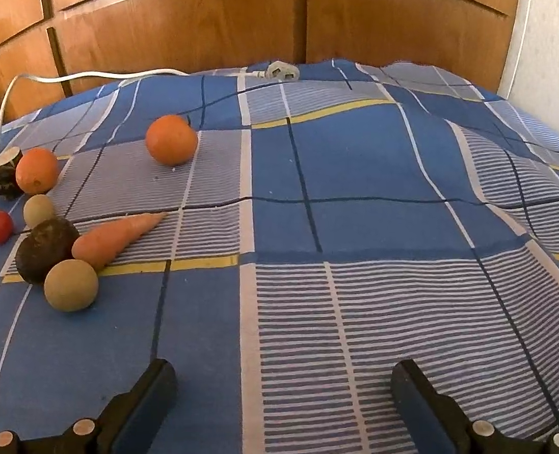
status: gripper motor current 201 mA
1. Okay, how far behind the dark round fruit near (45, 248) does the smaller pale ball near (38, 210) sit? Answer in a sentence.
The range offset of the smaller pale ball near (38, 210) beyond the dark round fruit near (45, 248) is 35 mm.
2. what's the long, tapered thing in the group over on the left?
it's an orange carrot, maybe a toy one.
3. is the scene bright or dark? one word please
bright
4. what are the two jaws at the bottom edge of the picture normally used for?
they're used for gripping and picking things up.
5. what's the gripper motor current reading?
it's 201 mA
